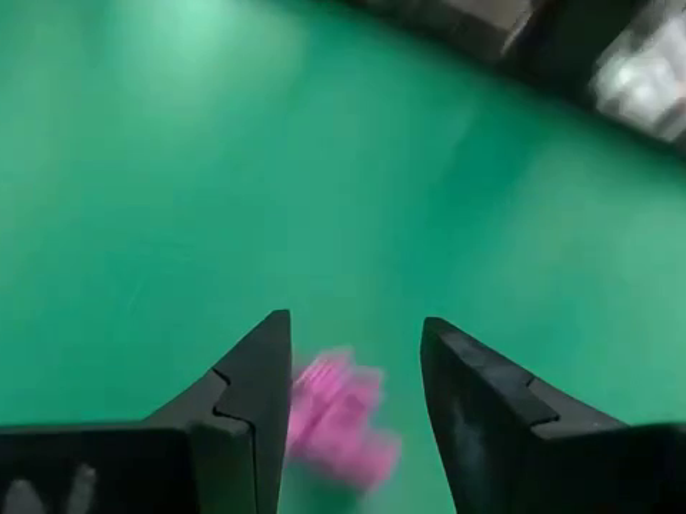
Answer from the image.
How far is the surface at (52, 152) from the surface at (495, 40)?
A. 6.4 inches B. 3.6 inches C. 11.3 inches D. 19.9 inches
C.
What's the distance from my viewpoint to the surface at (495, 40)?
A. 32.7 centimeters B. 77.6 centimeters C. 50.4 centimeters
A.
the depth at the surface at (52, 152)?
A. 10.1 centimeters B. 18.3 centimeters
B.
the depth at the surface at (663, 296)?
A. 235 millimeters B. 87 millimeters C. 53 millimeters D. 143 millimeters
A.
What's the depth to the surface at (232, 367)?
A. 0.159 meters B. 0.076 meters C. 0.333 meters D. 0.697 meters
B.
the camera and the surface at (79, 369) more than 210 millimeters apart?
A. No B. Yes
A.
